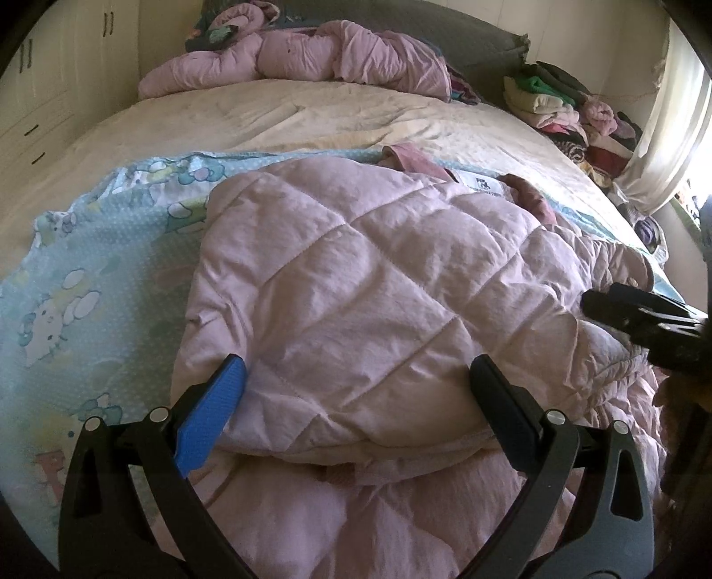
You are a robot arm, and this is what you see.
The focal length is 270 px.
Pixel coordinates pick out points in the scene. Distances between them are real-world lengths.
The spot at [309, 186] to the spot at [351, 279], how far?

About 7.0 cm.

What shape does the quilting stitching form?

Diamonds

What's the z-distance of the spot at pixel [369, 293] from the camera?

About 11.5 cm.

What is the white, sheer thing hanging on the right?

A curtain

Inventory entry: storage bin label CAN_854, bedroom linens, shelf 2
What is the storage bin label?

CAN_854

How distant is the spot at [382, 161] from the spot at pixel [369, 293]?

About 20.6 cm.

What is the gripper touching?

It is touching a pale pink quilted padded garment.

